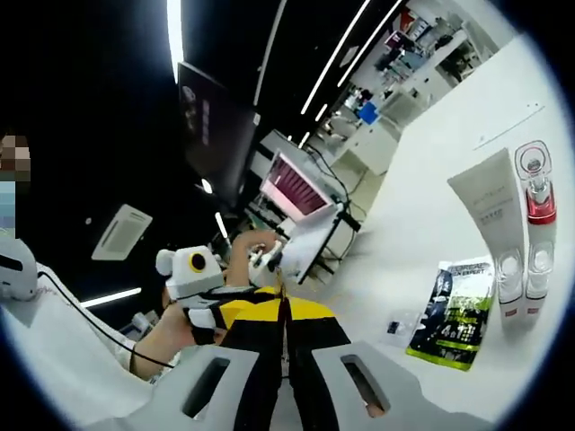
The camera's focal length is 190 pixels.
What's the distance to the open laptop located at 301,193 from the camera position?
Options: 63 cm | 104 cm
63 cm

Camera-to-surface at 372,154 range?
Options: 448 cm | 252 cm
252 cm

Work out whether the surface at 332,60 or the surface at 418,107 is the more distant one.
Options: the surface at 332,60 | the surface at 418,107
the surface at 332,60

